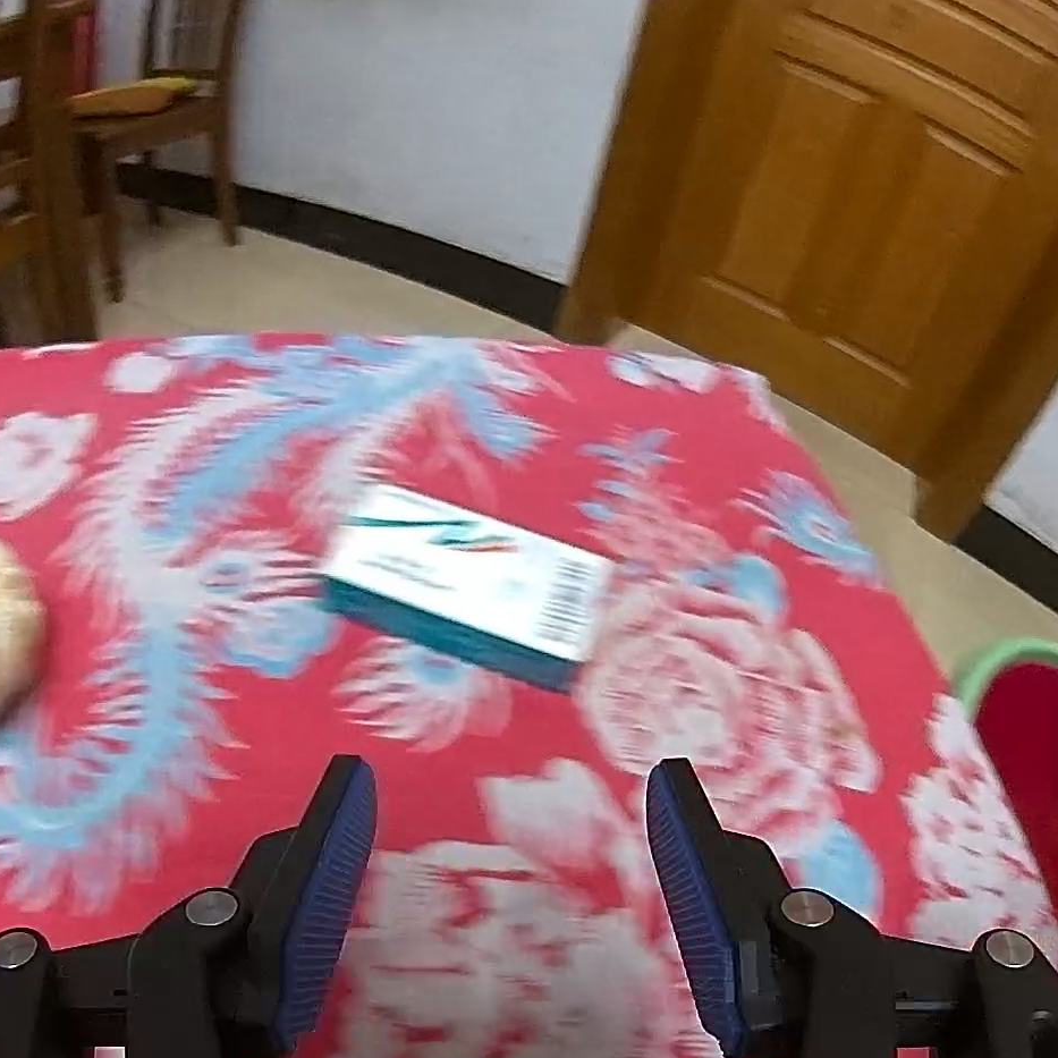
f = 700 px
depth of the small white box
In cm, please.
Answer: The small white box sits 23 cm from the camera.
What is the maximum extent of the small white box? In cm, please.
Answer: Along its longest axis, the small white box measures 9 cm.
